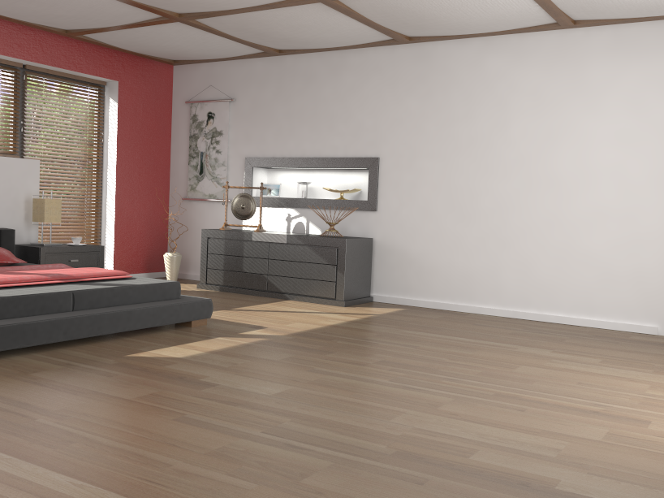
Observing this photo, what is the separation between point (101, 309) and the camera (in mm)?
4410

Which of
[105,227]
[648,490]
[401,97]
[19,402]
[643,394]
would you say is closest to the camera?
[648,490]

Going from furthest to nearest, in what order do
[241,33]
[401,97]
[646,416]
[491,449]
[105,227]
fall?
[105,227] > [401,97] > [241,33] > [646,416] > [491,449]

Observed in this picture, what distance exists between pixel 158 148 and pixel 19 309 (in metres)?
4.35

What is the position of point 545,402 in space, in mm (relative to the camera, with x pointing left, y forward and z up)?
(-999, 3390, -720)

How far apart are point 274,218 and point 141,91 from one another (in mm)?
2046

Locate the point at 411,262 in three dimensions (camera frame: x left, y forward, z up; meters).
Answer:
(-0.74, 6.68, -0.13)

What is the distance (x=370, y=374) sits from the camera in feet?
12.5

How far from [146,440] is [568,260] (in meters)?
4.29

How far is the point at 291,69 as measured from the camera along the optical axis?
24.0 feet

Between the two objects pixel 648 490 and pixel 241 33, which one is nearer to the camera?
pixel 648 490

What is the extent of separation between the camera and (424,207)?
6.59 meters

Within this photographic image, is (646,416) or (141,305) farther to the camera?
(141,305)

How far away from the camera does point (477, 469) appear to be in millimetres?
2450

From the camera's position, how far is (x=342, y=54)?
276 inches

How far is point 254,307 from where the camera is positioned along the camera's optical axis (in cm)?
612

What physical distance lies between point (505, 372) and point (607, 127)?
2.70 metres

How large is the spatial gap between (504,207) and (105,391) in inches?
158

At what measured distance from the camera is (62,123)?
7236mm

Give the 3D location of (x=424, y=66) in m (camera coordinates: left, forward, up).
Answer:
(-0.84, 6.56, 1.66)

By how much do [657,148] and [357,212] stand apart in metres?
2.68

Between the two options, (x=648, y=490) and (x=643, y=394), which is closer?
(x=648, y=490)

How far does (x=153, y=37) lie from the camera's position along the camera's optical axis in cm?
649
